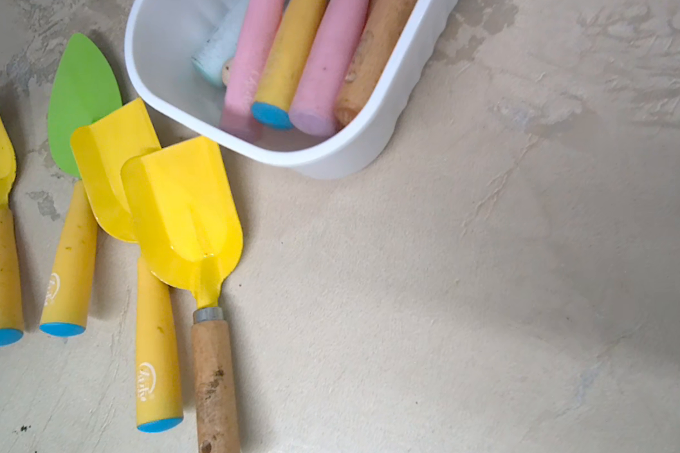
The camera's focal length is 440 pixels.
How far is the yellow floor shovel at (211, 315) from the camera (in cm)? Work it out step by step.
Real size ≈ 15.8 cm
Edges: (167, 148), (236, 409)
Size in the image = sqrt((236 - 167)^2 + (409 - 148)^2) = 270 px
Depth = focal length * real size / size in the image = 440 * 15.8 / 270 = 25.7 cm
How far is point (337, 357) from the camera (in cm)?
25.3
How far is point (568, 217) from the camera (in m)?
0.227
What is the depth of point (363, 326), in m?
0.251
